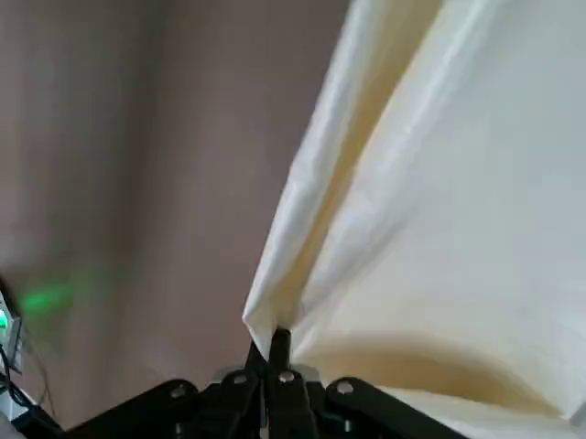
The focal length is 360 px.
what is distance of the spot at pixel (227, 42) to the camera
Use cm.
40.6 centimeters
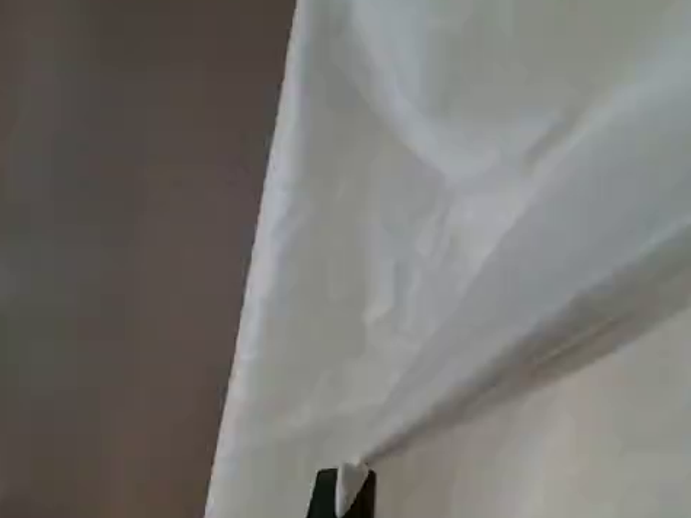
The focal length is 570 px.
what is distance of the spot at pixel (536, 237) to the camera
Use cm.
24.8 centimeters
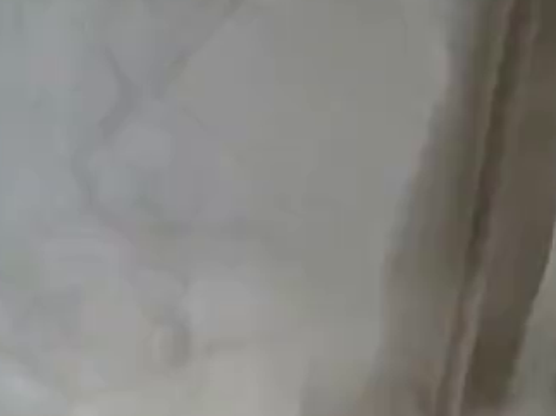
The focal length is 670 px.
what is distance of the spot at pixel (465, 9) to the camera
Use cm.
14.4 centimeters
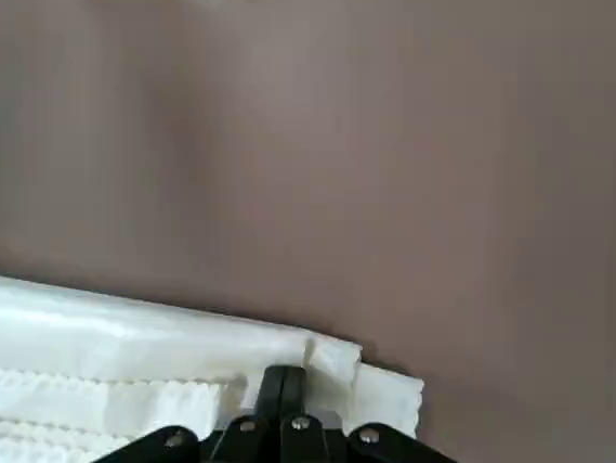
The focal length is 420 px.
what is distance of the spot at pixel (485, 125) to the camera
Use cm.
17.7 centimeters
